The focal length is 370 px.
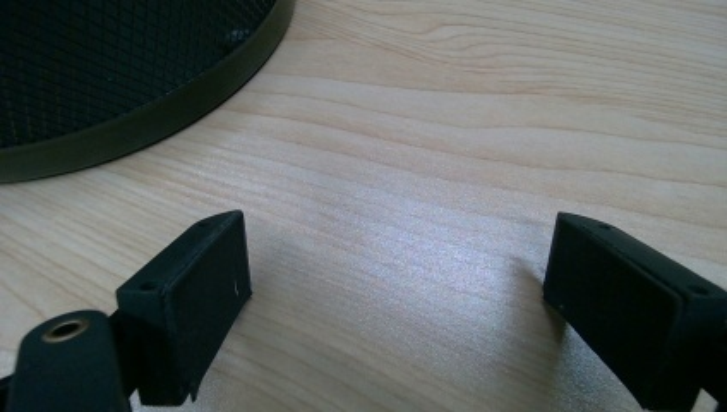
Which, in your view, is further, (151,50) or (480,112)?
(480,112)

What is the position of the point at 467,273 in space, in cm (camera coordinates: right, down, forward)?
(2.9, 1.9, 10.2)

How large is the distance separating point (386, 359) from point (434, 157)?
6.4 centimetres

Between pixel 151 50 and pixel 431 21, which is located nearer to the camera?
pixel 151 50

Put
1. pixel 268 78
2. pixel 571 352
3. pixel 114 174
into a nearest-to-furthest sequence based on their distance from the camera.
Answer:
pixel 571 352 → pixel 114 174 → pixel 268 78

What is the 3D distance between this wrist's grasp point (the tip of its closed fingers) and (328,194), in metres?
0.022

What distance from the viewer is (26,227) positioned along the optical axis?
0.109 meters

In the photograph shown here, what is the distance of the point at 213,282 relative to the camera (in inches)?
2.81

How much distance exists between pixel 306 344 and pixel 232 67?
9.2cm

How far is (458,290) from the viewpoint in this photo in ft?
0.328

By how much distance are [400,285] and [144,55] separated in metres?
0.095

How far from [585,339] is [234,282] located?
73mm

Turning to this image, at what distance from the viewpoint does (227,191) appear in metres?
0.115

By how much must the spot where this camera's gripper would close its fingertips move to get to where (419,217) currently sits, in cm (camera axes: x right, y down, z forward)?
(0.8, -0.3, -0.2)

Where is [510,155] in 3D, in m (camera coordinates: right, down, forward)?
(0.048, -0.016, 0.121)

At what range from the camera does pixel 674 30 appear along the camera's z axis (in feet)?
0.497

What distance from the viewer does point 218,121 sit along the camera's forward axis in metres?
0.129

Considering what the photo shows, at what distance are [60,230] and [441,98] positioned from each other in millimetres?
128

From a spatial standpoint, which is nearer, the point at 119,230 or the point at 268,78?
the point at 119,230

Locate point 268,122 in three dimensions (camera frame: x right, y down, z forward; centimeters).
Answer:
(-3.3, -2.9, 12.8)

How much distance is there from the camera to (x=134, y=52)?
10.1 centimetres

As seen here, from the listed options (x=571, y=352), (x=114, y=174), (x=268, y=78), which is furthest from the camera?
(x=268, y=78)

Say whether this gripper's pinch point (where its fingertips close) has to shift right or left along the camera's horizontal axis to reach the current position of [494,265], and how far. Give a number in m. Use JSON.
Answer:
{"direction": "right", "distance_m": 0.028}

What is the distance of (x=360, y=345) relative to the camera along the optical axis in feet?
0.306

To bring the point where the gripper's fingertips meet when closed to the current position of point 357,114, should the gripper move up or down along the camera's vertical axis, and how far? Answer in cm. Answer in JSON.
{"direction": "up", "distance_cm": 3.8}

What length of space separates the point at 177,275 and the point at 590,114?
137 mm

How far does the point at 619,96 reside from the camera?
0.134 metres
